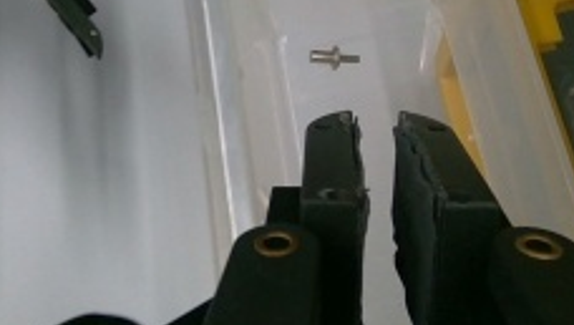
The screw @ (333,54) sits 0.33 m from the camera.
The range from the camera to point (441,245) is 0.08 m.
A string stretched from point (300,260) to the screw @ (333,54) would measure 0.28 m.
